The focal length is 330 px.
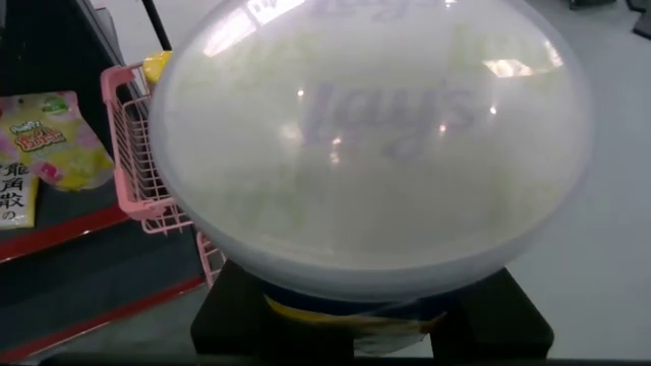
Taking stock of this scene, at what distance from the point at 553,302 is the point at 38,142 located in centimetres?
154.0

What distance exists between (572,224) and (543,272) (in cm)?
27.3

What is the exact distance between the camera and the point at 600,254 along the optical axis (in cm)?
129.6

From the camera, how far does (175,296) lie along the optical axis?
1.061 meters

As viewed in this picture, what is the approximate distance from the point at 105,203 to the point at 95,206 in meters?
0.019

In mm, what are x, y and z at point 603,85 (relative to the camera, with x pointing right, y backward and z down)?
(1517, -1781, -529)

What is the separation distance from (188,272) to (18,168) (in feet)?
1.649

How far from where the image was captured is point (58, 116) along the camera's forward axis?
0.578m

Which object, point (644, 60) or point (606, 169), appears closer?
point (606, 169)

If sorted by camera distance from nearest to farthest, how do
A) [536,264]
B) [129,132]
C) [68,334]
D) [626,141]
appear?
1. [129,132]
2. [68,334]
3. [536,264]
4. [626,141]

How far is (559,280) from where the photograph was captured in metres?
1.228

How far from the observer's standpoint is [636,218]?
4.568 feet

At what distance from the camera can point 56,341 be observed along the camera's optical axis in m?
0.939

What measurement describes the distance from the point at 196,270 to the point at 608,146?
1871 mm

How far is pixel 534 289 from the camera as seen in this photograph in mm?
1202

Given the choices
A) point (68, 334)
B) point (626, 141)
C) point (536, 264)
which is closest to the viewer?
point (68, 334)

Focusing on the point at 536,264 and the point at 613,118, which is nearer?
the point at 536,264

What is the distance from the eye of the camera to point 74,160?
2.091ft

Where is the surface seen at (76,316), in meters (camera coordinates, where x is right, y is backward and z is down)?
(-0.694, -0.949, 0.377)

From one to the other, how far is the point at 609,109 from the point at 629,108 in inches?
4.26

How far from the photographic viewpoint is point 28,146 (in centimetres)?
60.1

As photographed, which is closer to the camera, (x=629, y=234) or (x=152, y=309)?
(x=152, y=309)

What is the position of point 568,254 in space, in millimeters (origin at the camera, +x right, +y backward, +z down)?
(953, -1282, 273)
